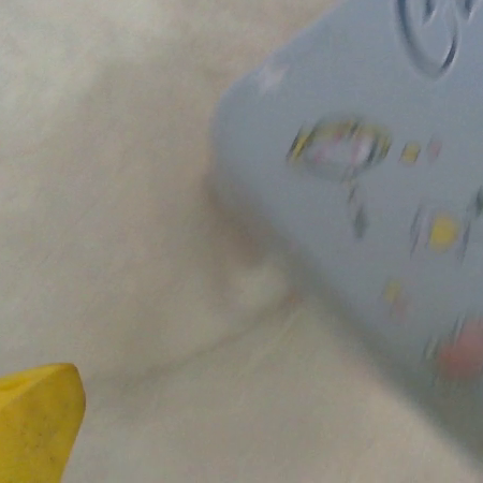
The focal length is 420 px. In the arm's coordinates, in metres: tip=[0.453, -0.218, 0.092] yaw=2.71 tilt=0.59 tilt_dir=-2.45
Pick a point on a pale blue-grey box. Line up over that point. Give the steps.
Pale blue-grey box: pixel (426, 150)
Spot straight below the gripper: (242, 333)
Error right in the picture ~ 0.028 m
Error up in the picture ~ 0.051 m
Picture right, in the arm's axes = (cos(yaw), sin(yaw)) = (cos(2.71), sin(2.71)) = (-0.908, 0.418)
Picture up, in the arm's axes = (-sin(yaw), cos(yaw)) = (-0.418, -0.908)
Move = error right * picture right + error up * picture up = 0.028 * (-0.908, 0.418) + 0.051 * (-0.418, -0.908) = (-0.047, -0.035) m
Goal = tip + move = (0.453, -0.218) + (-0.047, -0.035) = (0.406, -0.253) m
Length of the move = sqrt((-0.047)**2 + (-0.035)**2) = 0.059 m
Lined up to begin with (within 0.02 m)? 0.059 >= 0.02, so no
